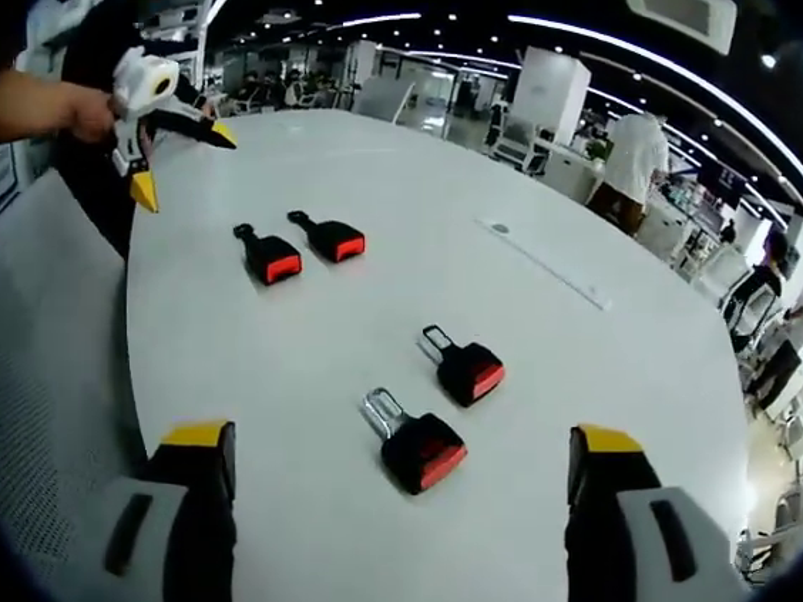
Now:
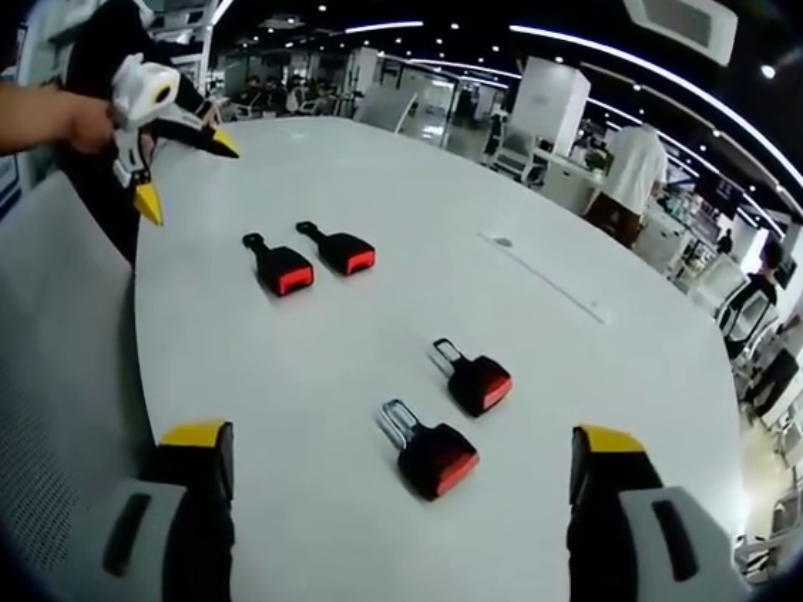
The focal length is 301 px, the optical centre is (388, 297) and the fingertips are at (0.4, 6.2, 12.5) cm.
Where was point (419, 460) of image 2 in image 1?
[403, 452]
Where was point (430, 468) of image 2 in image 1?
[415, 461]
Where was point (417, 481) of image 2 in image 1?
[401, 474]
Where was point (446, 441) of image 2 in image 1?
[432, 433]
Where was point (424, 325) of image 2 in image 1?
[415, 311]
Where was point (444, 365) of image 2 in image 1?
[434, 352]
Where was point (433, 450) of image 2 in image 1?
[419, 442]
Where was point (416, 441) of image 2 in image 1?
[401, 432]
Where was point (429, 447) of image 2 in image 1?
[414, 439]
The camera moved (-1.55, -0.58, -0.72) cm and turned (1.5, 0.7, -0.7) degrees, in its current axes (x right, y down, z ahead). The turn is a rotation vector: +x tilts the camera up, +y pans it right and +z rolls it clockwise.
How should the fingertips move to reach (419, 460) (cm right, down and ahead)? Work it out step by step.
In image 1: (403, 452)
Lens distortion: too large to triangulate
Depth by eye ≈ 19.1 cm
Right of the camera ≈ 2.2 cm
Down from the camera ≈ 11.6 cm
From the fingertips = (right, down, depth) − fingertips = (2.2, 11.6, 19.1) − (0.4, 6.2, 12.5) = (1.8, 5.4, 6.6) cm
Would the fingertips close on that exact spot? no
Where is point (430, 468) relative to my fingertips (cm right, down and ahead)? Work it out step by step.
In image 1: (415, 461)
Lens distortion: too large to triangulate
Depth by eye ≈ 18.4 cm
Right of the camera ≈ 2.9 cm
Down from the camera ≈ 12.0 cm
From the fingertips = (right, down, depth) − fingertips = (2.9, 12.0, 18.4) − (0.4, 6.2, 12.5) = (2.5, 5.8, 5.9) cm
Would the fingertips close on that exact spot? no
